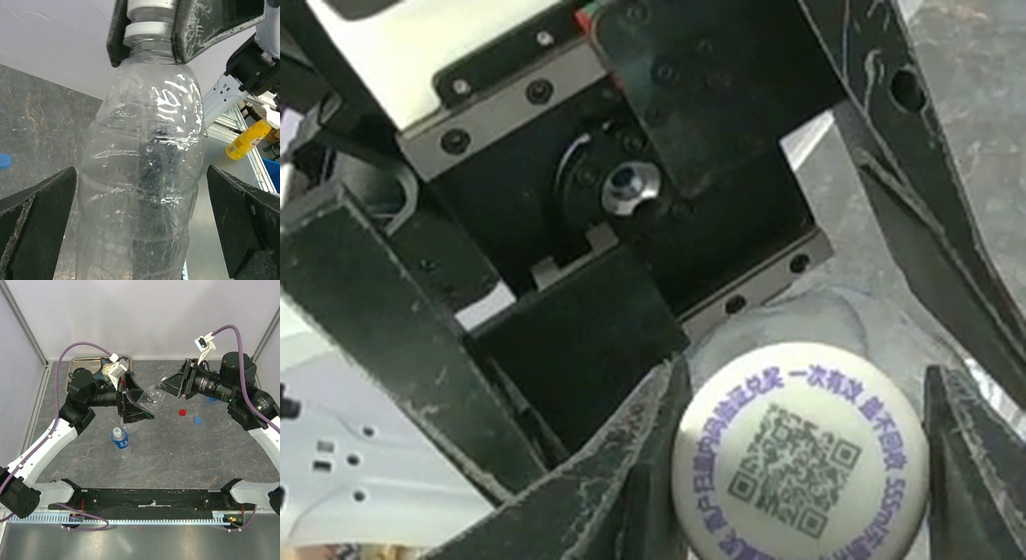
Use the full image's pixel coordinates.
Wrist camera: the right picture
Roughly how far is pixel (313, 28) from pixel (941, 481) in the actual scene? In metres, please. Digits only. 0.223
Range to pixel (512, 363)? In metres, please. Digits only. 0.247
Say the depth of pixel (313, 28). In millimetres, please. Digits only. 284
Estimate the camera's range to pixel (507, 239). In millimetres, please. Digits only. 245
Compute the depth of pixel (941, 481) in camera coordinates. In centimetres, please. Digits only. 11.7
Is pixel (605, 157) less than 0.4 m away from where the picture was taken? yes
